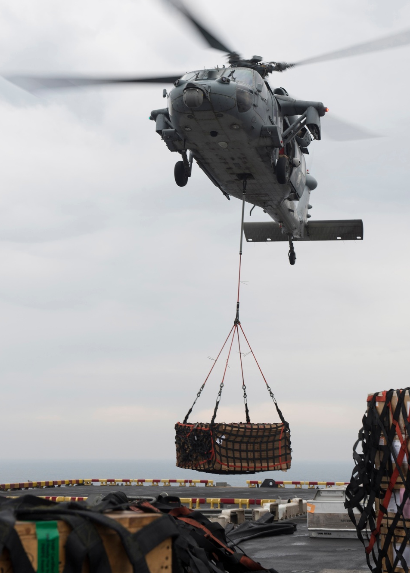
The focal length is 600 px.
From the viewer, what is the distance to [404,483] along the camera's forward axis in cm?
685

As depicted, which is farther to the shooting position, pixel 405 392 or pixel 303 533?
pixel 303 533

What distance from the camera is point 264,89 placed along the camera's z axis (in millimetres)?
16828

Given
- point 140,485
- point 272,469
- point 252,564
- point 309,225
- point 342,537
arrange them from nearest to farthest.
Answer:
point 252,564
point 342,537
point 272,469
point 309,225
point 140,485

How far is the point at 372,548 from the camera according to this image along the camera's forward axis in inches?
289

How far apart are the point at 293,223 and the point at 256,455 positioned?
32.1ft

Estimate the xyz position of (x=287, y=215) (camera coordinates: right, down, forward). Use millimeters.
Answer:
(2996, -2592, 21804)

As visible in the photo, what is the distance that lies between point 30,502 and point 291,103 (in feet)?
53.9

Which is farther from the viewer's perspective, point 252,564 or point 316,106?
point 316,106

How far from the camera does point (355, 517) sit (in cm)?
1443

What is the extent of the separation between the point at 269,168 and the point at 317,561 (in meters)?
10.7

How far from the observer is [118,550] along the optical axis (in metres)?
4.15

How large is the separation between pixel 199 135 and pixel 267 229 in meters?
10.3

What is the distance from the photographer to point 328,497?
52.2 feet

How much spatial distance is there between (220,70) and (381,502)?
12.6 meters

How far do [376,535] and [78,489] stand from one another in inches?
1168

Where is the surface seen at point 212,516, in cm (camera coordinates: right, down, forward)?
(21, 594, 1554)

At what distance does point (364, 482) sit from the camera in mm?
7346

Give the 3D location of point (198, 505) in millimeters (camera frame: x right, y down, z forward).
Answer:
(-245, 8062, 22131)

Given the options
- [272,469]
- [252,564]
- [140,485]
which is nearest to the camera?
[252,564]

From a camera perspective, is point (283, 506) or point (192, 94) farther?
point (283, 506)

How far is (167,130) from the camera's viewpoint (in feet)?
57.1

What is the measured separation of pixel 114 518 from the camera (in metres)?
4.23
